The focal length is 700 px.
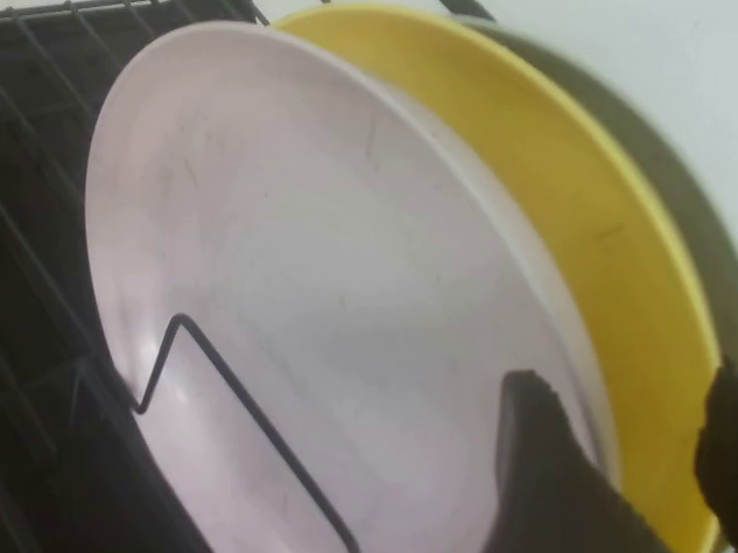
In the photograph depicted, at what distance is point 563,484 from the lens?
0.256 ft

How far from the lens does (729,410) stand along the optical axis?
0.364 ft

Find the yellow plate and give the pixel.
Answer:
[602,254]

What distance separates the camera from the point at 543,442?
0.088m

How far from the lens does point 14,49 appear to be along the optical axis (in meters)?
0.326

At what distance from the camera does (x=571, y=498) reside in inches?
2.96

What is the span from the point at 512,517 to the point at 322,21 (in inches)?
5.28

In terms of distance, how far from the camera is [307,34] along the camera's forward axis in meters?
0.175

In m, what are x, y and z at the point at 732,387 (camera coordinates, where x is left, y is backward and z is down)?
(-0.056, -0.110, 0.017)

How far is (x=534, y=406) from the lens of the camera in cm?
9.8

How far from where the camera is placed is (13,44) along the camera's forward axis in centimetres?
32.8

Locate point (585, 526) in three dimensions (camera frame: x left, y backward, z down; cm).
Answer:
(-2.1, -6.9, 2.4)
